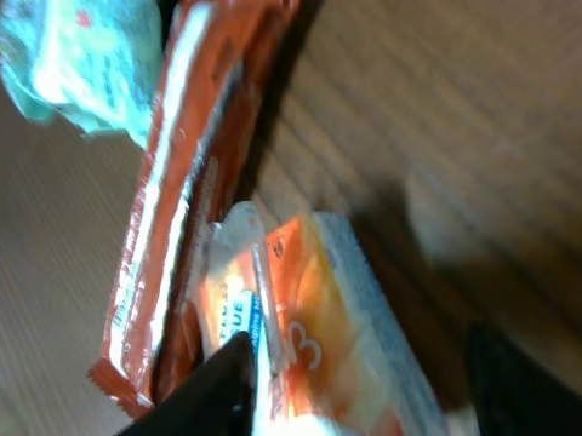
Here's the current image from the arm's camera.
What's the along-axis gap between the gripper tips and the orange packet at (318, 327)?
0.3 in.
